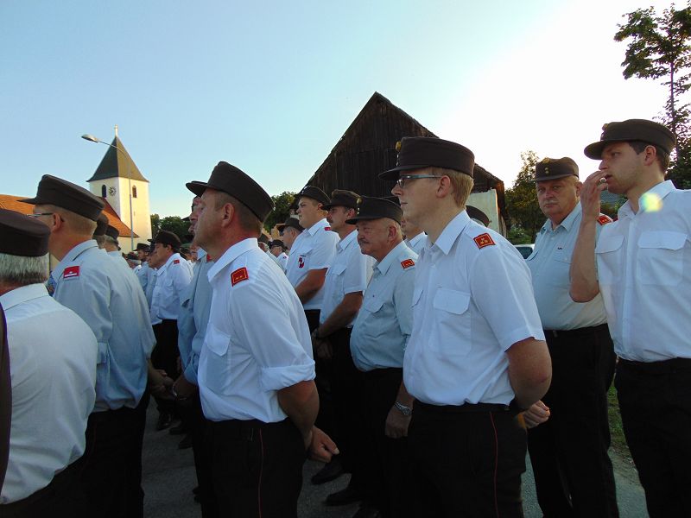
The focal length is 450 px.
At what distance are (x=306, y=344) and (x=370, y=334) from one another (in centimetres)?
99

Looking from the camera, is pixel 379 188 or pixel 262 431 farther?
pixel 379 188

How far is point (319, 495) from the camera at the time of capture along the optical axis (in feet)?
13.0

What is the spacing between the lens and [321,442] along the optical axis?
240cm

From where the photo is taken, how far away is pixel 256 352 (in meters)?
2.01

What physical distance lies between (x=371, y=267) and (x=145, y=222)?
231ft

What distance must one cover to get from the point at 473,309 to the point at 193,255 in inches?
379

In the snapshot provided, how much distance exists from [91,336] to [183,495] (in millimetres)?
2531

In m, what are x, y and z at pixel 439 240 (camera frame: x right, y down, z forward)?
(0.45, -0.09, 2.15)

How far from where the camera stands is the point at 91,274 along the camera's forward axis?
112 inches

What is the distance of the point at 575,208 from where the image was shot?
340cm

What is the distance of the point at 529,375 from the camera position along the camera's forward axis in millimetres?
1872

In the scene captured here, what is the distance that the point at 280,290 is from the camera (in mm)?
2139

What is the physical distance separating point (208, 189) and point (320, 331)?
6.72 ft

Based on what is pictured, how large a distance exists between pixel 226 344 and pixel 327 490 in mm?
2613

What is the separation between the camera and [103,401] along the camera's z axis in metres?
2.77

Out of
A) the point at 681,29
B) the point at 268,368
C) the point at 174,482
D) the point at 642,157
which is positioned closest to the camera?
the point at 268,368

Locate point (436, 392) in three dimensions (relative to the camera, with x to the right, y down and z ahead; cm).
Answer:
(40, 59, 199)

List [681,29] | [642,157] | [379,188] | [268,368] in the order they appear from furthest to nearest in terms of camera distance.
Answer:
[379,188], [681,29], [642,157], [268,368]

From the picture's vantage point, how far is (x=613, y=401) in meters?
5.48

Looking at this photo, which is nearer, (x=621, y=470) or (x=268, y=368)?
(x=268, y=368)

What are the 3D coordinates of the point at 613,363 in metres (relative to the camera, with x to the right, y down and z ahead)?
(1.97, 0.77, 3.29)
